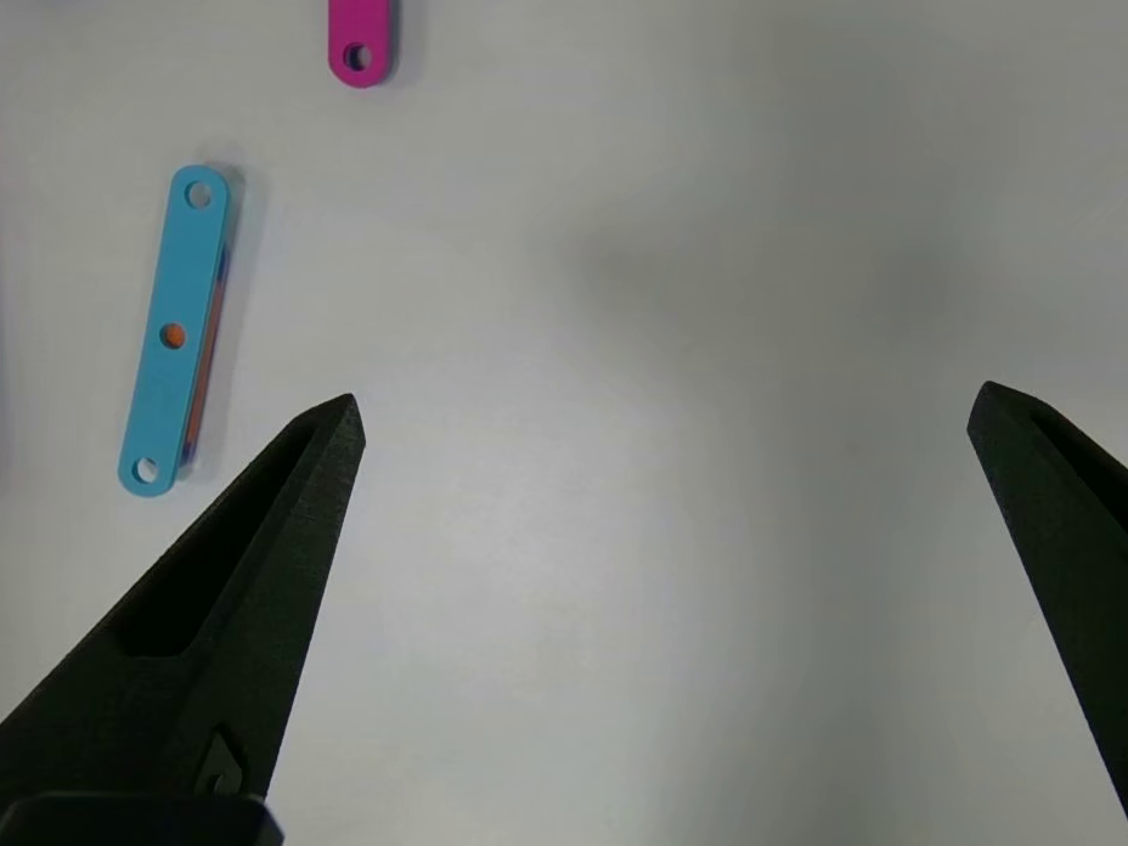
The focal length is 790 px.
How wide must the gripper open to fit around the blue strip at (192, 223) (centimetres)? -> 2.1
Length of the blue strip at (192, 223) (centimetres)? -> 11.8
